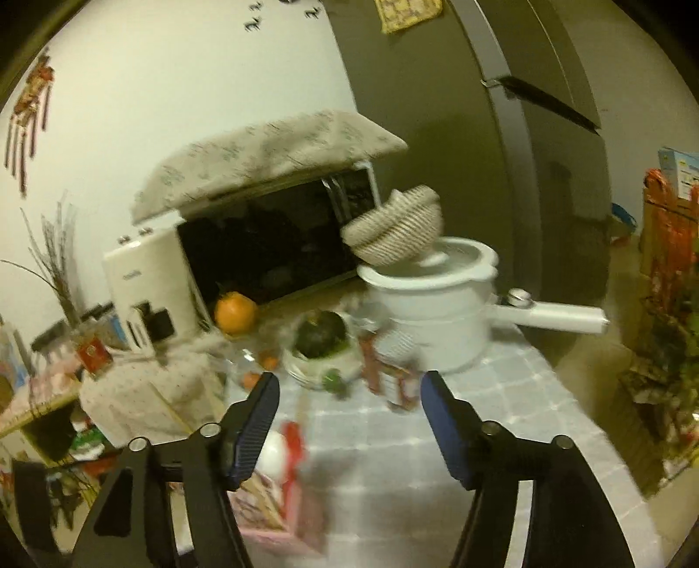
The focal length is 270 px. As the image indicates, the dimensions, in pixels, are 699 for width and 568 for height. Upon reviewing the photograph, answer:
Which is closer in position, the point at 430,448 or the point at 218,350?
the point at 430,448

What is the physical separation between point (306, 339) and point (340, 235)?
9.86 inches

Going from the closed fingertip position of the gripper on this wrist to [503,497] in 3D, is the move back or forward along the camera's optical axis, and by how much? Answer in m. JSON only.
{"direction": "back", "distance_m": 0.082}

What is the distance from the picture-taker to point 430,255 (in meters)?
0.421

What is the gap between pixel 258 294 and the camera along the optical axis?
21.84 inches

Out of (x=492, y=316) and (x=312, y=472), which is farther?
(x=492, y=316)

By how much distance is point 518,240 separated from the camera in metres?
0.471

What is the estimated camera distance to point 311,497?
28.1 centimetres

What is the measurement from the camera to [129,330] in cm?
49.5

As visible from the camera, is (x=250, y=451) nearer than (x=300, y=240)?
Yes

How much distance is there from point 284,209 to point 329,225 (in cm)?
10.5

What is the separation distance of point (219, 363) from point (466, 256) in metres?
0.565

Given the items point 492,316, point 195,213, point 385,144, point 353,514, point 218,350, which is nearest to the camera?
point 353,514

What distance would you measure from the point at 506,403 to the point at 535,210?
0.359 meters

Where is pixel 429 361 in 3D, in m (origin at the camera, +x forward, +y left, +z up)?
(0.416, -0.125, -0.088)

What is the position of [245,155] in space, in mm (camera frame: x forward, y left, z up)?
(435, 206, 295)

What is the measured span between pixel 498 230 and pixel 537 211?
11.5 centimetres

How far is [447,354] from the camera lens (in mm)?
403

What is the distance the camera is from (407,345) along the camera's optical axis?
13.53 inches

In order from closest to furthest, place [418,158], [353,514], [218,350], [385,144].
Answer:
[353,514]
[385,144]
[218,350]
[418,158]

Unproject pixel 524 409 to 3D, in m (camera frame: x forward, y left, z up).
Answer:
(0.313, -0.250, -0.148)

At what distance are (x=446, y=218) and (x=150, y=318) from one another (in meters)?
0.781

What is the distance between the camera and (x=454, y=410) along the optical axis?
0.279 ft

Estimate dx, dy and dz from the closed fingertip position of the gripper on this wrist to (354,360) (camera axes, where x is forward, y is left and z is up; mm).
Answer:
(315, -4, -51)

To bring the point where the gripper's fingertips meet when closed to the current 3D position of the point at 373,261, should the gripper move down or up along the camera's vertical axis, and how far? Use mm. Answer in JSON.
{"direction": "up", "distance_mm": 110}

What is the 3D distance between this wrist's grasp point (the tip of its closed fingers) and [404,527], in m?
0.235

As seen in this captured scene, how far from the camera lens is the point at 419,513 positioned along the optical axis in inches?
9.21
